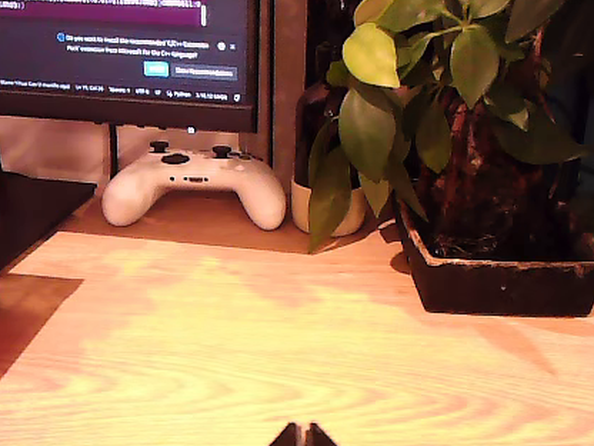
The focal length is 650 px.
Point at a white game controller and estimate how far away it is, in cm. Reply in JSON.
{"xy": [194, 185], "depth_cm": 58.5}
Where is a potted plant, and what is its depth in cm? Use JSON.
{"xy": [511, 268], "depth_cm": 43.4}
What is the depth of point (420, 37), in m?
0.385
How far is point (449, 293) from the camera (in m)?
0.451
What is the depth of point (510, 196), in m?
0.494
